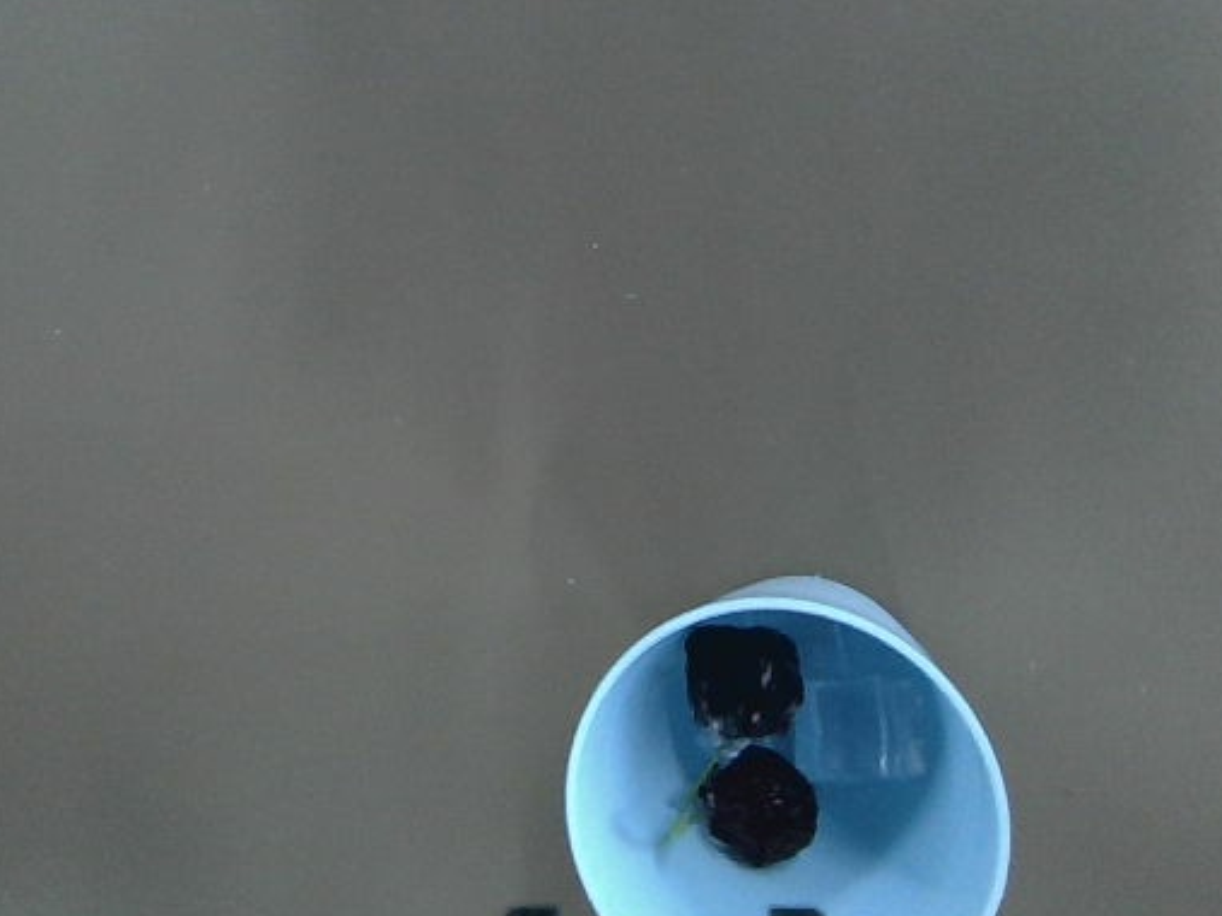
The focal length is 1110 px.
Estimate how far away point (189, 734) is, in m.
0.323
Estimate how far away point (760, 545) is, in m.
0.278
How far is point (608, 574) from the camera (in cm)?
28.9
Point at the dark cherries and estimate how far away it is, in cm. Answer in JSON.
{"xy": [750, 753], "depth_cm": 25.0}
